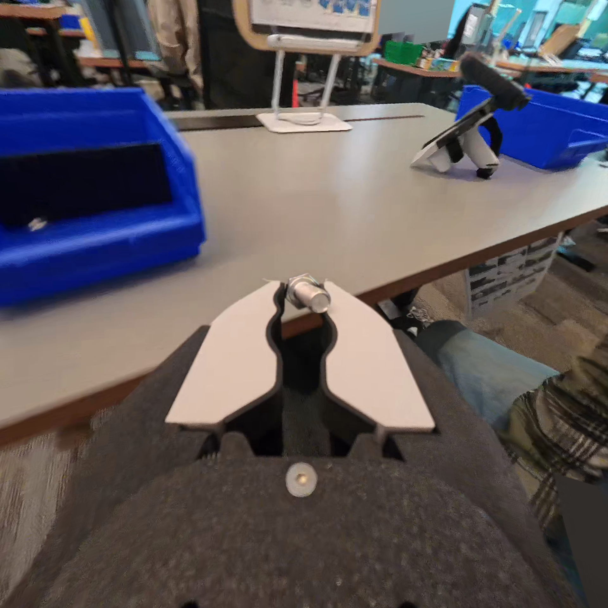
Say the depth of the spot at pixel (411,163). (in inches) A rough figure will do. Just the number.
21
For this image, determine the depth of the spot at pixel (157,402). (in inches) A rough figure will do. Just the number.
3
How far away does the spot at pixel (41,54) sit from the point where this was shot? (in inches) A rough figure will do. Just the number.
62
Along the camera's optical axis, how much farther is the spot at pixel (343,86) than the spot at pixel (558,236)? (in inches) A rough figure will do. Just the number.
139
